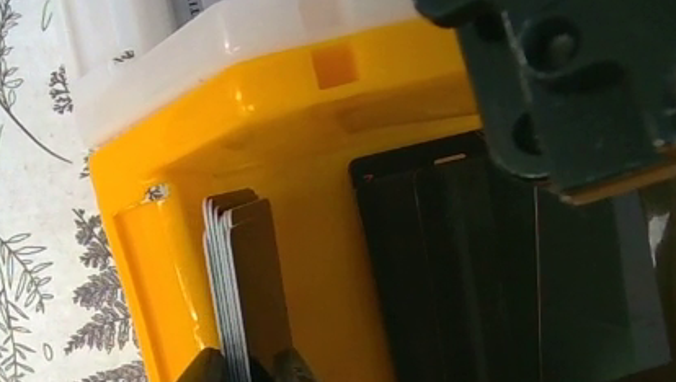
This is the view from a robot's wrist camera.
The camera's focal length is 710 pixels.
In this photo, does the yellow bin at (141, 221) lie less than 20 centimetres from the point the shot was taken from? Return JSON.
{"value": true}
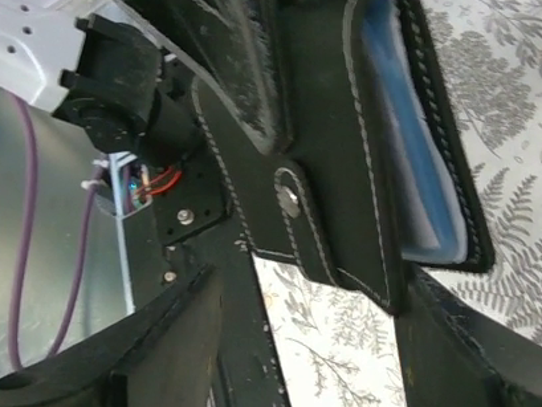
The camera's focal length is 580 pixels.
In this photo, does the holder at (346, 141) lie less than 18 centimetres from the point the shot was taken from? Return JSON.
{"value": true}
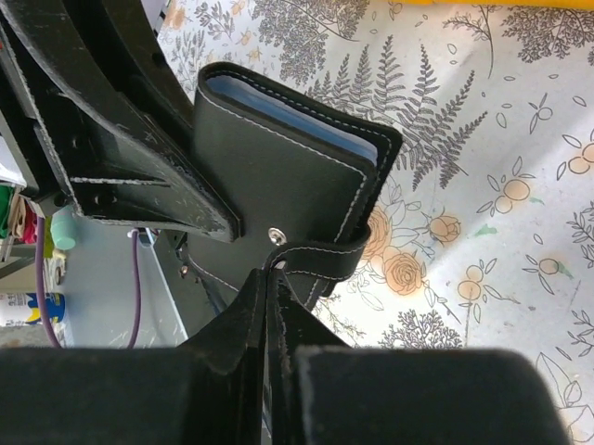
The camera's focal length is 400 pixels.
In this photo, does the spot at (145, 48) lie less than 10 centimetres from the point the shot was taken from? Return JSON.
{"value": false}
